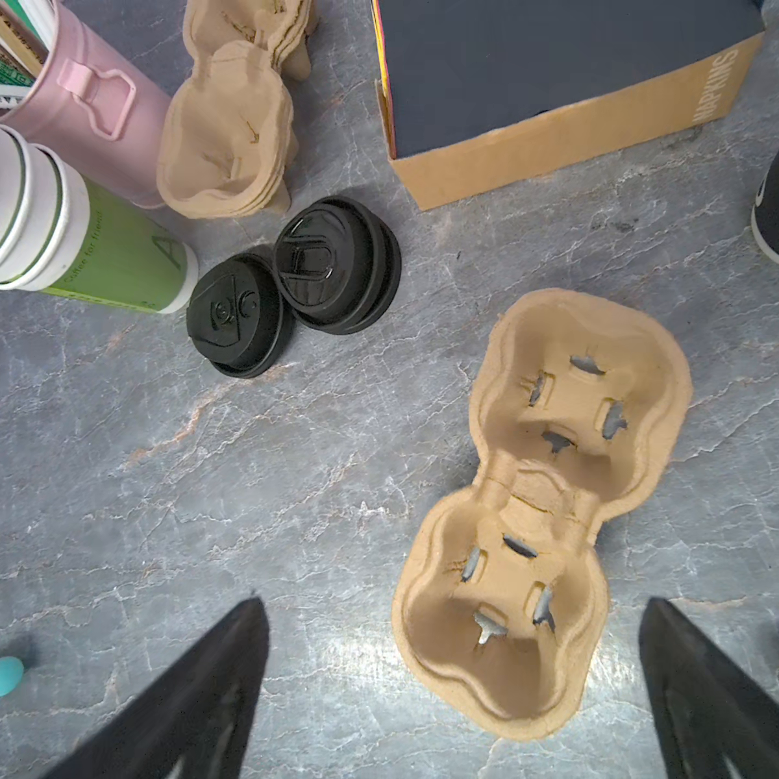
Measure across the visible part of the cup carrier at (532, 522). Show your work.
Physical span ≈ 21.5 cm
Opposite edges: (463, 715), (613, 302)
Span in pixels = √((613 − 463)² + (715 − 302)²) = 439 px
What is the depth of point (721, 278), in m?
0.261
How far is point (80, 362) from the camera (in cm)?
39.3
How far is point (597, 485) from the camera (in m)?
0.241
